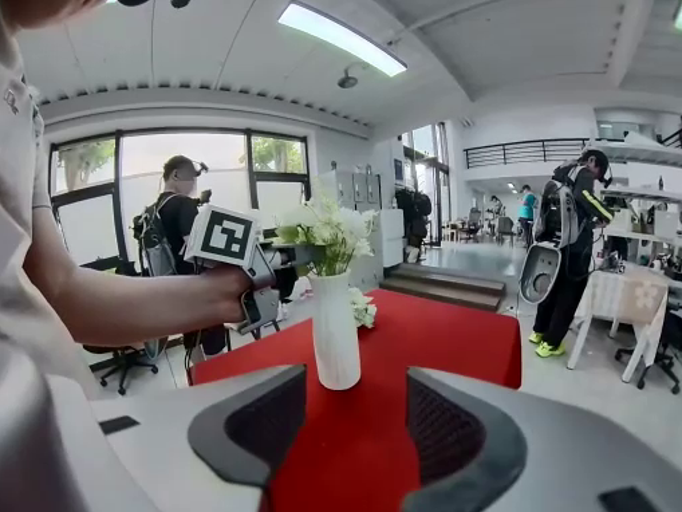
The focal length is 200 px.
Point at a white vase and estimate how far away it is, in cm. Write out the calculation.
Location: (336, 339)
Opposite edges: (314, 333), (355, 328)
Span in the image = √((355 − 314)² + (333 − 328)²) = 41 px
Actual span ≈ 7.6 cm
Distance = focal length × actual span / span in the image = 200 × 7.6 / 41 = 37.1 cm
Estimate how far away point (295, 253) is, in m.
0.292
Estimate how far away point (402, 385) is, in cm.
37.7
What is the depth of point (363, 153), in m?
3.539
